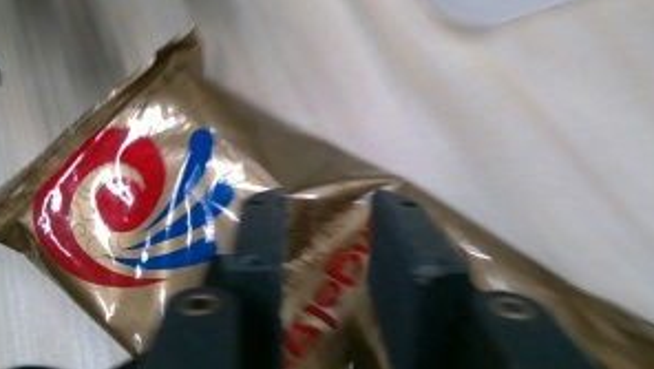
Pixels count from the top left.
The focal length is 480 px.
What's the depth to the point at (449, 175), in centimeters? about 16.8 centimeters
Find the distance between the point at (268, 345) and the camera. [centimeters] about 7.4 centimeters
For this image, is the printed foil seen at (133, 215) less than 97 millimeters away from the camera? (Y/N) N
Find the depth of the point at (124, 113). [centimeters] about 14.7 centimeters
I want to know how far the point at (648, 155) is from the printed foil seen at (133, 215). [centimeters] about 16.9 centimeters
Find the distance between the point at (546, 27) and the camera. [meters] about 0.197 meters
